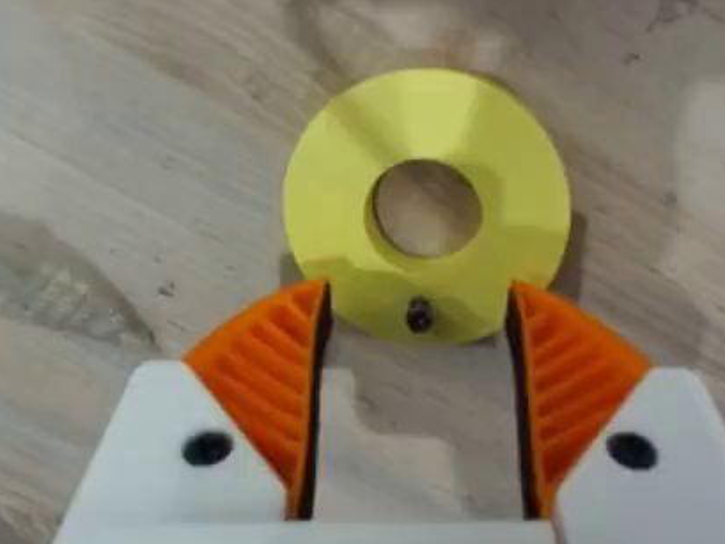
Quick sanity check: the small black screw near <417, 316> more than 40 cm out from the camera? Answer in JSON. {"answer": false}
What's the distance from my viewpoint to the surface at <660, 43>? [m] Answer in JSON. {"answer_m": 0.19}
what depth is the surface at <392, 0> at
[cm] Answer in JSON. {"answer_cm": 20}
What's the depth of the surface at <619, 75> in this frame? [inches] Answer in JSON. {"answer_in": 8}
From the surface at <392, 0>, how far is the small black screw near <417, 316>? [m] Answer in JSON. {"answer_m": 0.10}
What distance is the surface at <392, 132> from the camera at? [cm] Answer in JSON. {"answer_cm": 20}
